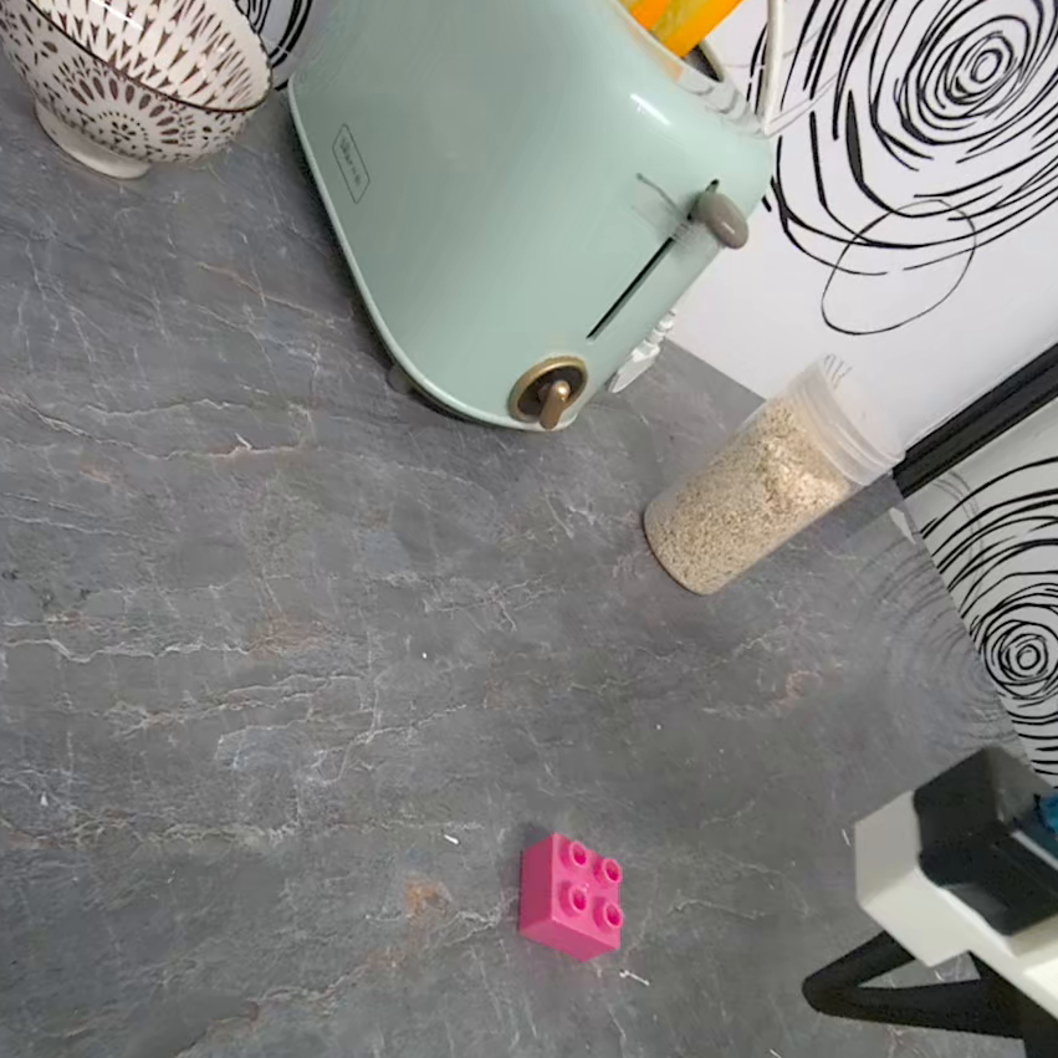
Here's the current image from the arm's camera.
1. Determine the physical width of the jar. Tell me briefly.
Best guess: 2.3 in.
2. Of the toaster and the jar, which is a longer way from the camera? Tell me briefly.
Looks like the jar.
